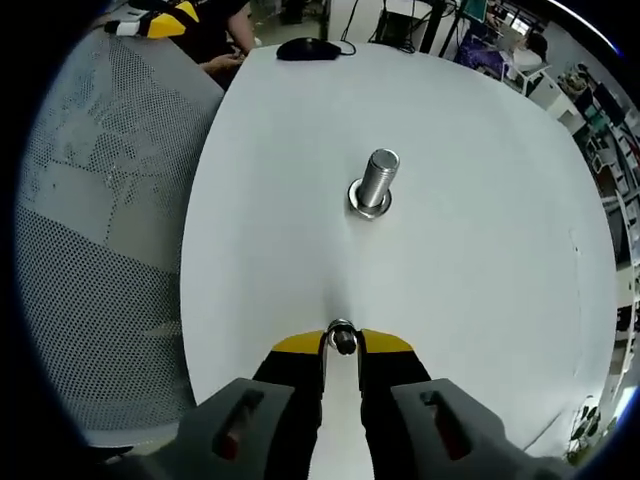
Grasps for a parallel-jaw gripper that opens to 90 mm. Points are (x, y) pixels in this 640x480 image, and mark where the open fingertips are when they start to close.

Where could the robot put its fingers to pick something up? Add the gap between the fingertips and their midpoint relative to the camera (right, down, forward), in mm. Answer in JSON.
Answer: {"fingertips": [[348, 174], [400, 196]], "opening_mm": 41, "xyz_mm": [29, -39, 149]}

